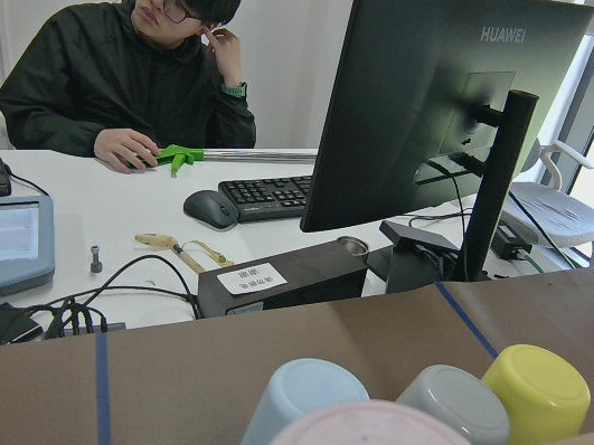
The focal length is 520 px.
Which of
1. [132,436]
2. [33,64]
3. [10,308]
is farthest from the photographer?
[33,64]

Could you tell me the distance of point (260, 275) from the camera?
0.69 m

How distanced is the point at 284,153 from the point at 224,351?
756 millimetres

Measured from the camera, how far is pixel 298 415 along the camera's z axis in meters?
0.26

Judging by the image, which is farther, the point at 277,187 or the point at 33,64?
the point at 33,64

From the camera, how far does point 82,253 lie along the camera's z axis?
79.3 cm

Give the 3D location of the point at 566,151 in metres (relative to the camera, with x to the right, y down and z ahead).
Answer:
(1.079, -0.284, 2.023)

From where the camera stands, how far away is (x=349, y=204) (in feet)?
2.24

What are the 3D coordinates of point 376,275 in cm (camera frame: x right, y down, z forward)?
(13.1, 8.7, 84.9)

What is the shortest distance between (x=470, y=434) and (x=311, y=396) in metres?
0.09

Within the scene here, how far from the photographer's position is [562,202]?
199.9 cm

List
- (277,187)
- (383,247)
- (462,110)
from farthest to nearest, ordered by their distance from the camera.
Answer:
(277,187) → (383,247) → (462,110)

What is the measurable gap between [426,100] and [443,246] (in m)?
0.31

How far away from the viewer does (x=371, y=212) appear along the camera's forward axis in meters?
0.72

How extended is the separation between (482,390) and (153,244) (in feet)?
2.07

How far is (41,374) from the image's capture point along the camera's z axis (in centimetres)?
46.5

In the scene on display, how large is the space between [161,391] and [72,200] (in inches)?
22.14

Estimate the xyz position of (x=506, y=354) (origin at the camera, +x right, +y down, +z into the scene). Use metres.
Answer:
(0.134, 0.085, 0.328)

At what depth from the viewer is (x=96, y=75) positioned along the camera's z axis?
3.923ft

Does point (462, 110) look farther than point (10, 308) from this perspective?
Yes

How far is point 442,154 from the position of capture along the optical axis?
2.418 ft

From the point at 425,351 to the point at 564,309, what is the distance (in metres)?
0.23

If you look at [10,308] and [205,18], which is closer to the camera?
[10,308]
